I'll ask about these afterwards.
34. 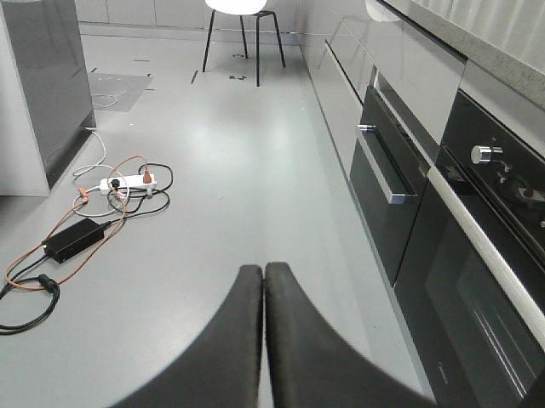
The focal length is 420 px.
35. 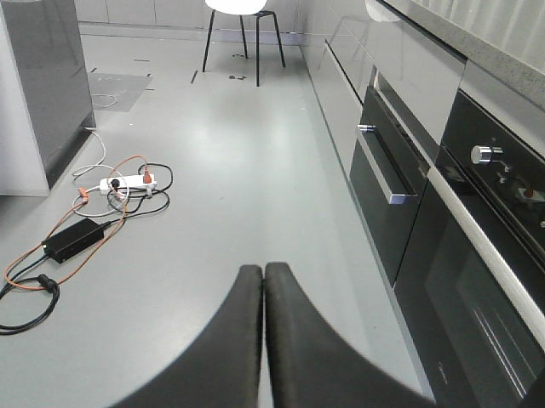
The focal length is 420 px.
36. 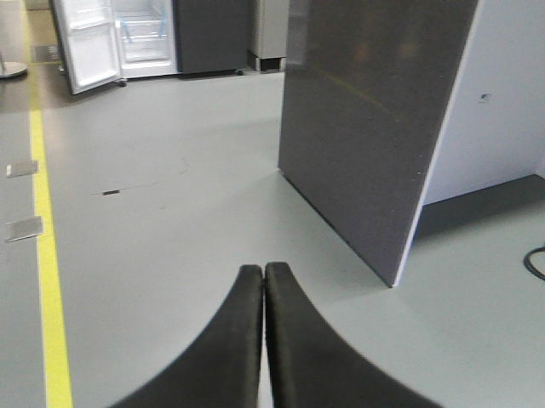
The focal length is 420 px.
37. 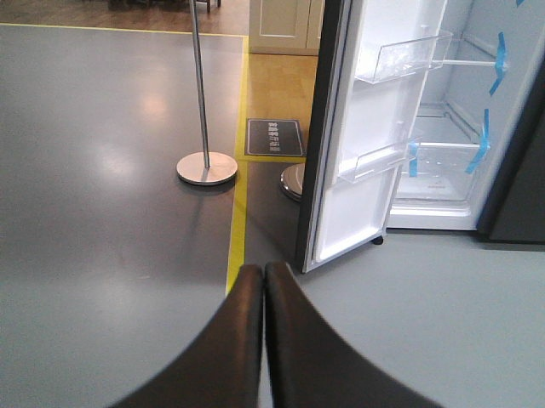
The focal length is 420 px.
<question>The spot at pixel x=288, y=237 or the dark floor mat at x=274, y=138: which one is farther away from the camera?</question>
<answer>the dark floor mat at x=274, y=138</answer>
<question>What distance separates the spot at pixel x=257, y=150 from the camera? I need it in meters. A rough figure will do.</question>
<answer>2.1 meters</answer>
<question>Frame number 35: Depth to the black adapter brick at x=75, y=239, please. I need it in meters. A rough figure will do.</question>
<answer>1.4 meters</answer>
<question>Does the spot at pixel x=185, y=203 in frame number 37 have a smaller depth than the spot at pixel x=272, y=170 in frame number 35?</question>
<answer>yes</answer>
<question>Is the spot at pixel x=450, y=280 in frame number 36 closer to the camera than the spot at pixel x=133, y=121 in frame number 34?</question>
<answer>yes</answer>
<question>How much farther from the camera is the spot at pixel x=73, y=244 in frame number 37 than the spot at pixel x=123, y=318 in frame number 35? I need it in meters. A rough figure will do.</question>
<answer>0.3 meters</answer>
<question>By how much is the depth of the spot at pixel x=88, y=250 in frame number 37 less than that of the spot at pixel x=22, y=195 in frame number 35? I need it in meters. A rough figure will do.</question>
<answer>0.2 meters</answer>
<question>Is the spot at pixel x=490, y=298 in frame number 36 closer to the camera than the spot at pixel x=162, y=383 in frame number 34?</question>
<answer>no</answer>
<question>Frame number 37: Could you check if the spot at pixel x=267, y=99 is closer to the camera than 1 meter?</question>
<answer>no</answer>
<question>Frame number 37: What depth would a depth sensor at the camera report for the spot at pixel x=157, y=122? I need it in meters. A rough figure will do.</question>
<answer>2.3 meters</answer>
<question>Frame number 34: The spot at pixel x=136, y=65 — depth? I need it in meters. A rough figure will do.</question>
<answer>3.1 meters</answer>
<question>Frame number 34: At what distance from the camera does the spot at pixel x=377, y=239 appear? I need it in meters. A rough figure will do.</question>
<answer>1.4 meters</answer>
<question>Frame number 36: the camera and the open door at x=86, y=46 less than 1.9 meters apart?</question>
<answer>no</answer>
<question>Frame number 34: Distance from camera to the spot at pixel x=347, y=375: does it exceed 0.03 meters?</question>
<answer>yes</answer>
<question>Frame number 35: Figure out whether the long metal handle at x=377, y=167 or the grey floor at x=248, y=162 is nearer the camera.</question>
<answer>the long metal handle</answer>
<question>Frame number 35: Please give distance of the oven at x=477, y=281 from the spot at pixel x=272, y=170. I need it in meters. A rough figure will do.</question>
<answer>1.2 meters</answer>
